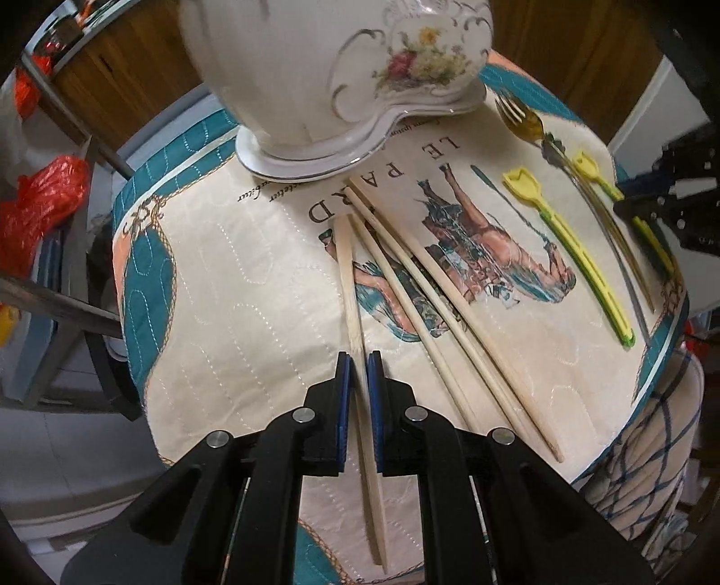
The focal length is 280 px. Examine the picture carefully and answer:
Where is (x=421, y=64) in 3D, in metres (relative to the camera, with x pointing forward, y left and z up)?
(0.104, -0.034, 0.120)

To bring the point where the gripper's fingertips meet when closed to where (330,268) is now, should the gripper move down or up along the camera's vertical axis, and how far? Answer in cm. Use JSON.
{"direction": "up", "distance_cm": 4.8}

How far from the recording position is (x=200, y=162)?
166 mm

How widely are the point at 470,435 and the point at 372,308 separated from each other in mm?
76

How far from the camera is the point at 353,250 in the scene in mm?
143

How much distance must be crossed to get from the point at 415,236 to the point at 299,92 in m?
0.090

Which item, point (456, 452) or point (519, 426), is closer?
point (456, 452)

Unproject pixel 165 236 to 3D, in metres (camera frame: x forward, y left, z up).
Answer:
(0.155, 0.131, 0.040)

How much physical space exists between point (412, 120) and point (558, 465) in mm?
238

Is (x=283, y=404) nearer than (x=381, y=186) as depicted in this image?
Yes

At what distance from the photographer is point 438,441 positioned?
0.066 meters

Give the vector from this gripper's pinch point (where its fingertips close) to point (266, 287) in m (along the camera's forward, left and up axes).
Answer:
(0.010, 0.047, 0.039)

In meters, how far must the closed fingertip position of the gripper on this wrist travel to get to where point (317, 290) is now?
0.042

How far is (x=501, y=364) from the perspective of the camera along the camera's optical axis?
4.59 inches

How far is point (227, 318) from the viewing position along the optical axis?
13.7cm

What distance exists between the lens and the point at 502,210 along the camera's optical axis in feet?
0.467

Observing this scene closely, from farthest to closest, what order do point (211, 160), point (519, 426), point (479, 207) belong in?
point (211, 160)
point (479, 207)
point (519, 426)

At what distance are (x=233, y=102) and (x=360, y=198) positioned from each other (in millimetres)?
87

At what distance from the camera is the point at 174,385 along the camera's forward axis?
12.8 cm

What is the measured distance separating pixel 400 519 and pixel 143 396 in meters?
0.165

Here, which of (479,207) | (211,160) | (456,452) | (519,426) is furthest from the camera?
(211,160)

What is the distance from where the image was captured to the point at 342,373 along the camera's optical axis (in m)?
0.105

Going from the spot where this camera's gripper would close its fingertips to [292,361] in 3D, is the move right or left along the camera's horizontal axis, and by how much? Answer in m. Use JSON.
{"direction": "left", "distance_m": 0.031}

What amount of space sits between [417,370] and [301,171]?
116 millimetres

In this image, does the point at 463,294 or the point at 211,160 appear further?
the point at 211,160

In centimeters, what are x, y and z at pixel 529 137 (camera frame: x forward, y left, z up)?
(15.5, -13.1, 12.0)

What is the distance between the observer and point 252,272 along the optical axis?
0.143 meters
